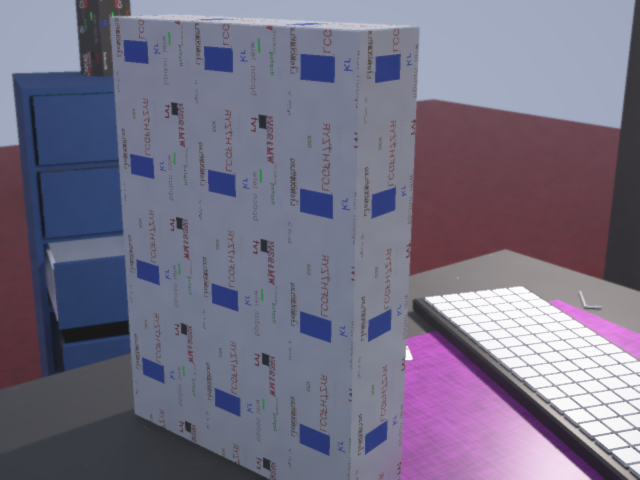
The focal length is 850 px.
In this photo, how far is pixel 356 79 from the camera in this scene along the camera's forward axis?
451mm

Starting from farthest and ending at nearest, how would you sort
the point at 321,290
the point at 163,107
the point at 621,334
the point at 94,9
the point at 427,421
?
the point at 94,9 > the point at 621,334 > the point at 427,421 > the point at 163,107 > the point at 321,290

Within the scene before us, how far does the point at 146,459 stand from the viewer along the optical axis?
0.596 m

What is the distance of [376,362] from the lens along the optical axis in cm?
52.0

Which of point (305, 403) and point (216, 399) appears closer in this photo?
point (305, 403)

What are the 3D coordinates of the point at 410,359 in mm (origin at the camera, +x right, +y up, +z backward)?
(80, -106, -752)

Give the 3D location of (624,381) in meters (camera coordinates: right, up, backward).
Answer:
(0.246, -0.114, -0.682)

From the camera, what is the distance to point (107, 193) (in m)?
1.656

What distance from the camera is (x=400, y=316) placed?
53.2 cm

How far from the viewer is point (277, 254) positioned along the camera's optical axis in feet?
1.700

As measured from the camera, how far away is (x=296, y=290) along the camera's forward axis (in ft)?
1.689

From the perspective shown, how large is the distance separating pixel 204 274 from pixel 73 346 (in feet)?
3.487

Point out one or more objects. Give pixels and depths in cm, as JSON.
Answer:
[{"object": "box", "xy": [269, 235], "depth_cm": 51.9}]

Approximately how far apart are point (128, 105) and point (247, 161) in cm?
11.3

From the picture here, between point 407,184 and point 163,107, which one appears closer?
point 407,184

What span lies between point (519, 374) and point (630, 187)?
191.9cm

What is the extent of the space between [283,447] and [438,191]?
3.386 metres

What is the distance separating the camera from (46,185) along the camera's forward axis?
1607 mm
